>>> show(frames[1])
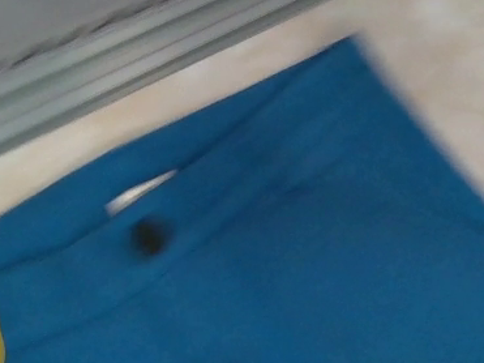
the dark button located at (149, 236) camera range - 28.2 centimetres
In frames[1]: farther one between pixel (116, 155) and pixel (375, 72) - Pixel (375, 72)
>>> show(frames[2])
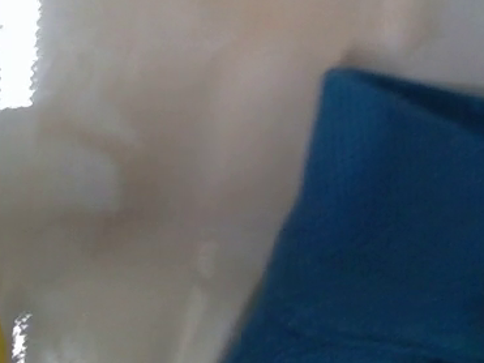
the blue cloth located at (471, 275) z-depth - 9.3 centimetres
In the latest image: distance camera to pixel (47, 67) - 9.1 centimetres
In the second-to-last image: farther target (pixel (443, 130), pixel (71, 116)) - Pixel (443, 130)
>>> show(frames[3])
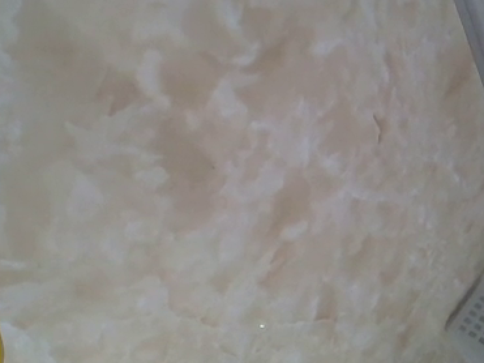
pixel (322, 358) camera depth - 48.1 centimetres
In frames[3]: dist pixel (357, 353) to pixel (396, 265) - 9.7 centimetres
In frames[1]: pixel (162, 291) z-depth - 27.8 centimetres
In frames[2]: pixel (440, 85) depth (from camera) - 9.3 centimetres
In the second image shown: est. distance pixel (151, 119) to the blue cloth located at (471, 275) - 6.5 centimetres
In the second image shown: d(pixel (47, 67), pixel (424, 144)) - 6.7 centimetres
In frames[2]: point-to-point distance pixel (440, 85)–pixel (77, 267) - 7.9 centimetres
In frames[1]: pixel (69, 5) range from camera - 30.8 centimetres
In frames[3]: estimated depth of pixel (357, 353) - 51.3 centimetres
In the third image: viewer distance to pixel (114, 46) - 25.3 centimetres
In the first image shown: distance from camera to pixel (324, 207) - 31.7 centimetres
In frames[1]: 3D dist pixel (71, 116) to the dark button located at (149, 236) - 8.5 centimetres
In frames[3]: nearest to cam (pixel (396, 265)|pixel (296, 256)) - Pixel (296, 256)
